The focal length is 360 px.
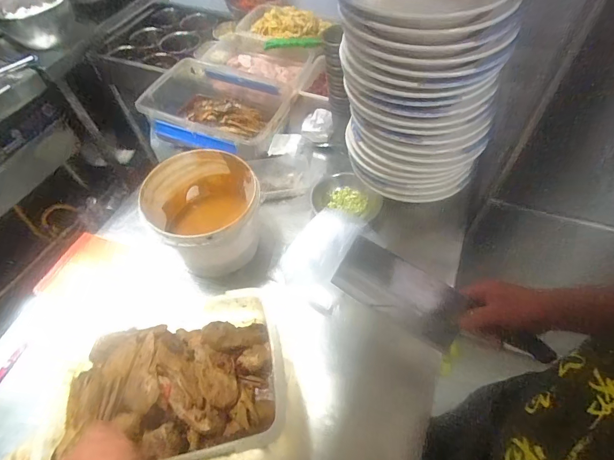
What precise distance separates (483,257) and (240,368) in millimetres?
626

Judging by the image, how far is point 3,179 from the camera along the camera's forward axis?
4.347ft

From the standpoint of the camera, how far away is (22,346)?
0.692 metres

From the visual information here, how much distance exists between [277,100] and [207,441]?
0.828 metres

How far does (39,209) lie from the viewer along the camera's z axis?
155.8 centimetres

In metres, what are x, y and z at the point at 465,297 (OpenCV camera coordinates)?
(0.232, 0.099, 0.521)

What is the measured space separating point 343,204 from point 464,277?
36.9cm

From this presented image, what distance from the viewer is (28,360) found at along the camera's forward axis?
67.9cm

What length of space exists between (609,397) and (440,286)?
27.5 cm

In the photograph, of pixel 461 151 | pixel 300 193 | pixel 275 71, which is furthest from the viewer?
pixel 275 71

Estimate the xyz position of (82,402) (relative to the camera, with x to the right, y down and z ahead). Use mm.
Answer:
(-335, 258, 556)

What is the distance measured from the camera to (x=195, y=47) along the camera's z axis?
142.7 centimetres

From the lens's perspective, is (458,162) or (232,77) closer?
(458,162)

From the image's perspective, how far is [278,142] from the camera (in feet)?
3.128

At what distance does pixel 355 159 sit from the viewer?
0.805m

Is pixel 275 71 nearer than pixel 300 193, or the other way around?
pixel 300 193

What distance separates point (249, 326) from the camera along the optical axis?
0.706 meters

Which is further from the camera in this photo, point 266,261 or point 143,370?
point 266,261

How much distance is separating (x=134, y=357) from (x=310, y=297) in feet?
1.093

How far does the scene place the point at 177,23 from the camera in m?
1.507

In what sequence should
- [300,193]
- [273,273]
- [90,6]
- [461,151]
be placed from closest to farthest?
[461,151], [273,273], [300,193], [90,6]

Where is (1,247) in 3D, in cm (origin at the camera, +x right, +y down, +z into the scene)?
(-121.2, 6.9, 149.1)

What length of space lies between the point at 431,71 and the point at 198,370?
0.600 m
